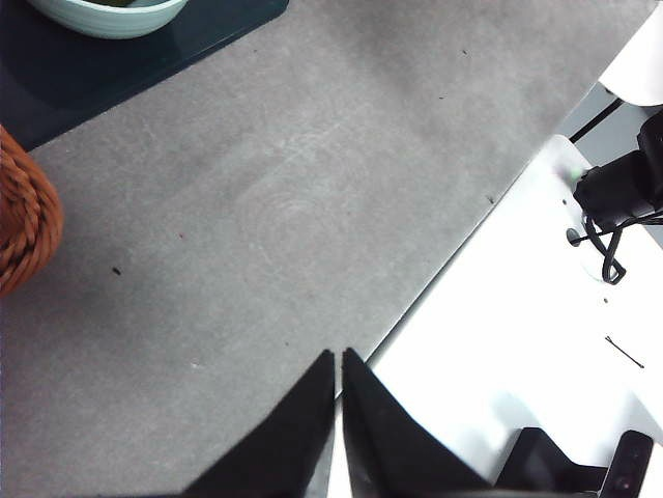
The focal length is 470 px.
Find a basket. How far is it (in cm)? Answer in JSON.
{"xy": [20, 218], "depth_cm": 21.1}
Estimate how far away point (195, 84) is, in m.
0.334
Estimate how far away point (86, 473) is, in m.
0.242
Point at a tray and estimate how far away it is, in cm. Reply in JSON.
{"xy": [63, 74], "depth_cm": 29.4}
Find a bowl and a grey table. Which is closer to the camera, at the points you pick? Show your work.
Bowl: pixel (108, 16), depth ≈ 28.3 cm
Grey table: pixel (280, 206), depth ≈ 33.6 cm
Compare the depths: 28.3 < 33.6
Closer to the camera: bowl
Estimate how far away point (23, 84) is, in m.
0.281
